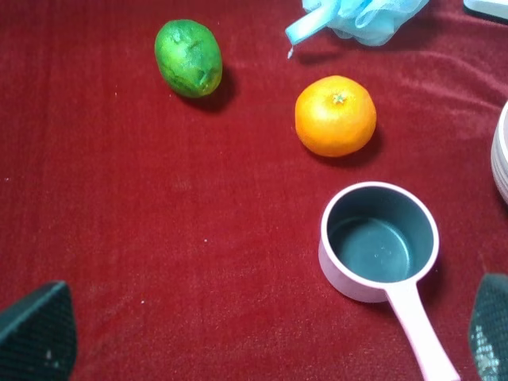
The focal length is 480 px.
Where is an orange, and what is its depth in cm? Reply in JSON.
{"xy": [336, 117], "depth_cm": 41.9}
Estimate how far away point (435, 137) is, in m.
0.472
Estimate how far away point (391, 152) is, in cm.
46.4
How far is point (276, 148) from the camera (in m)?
0.466
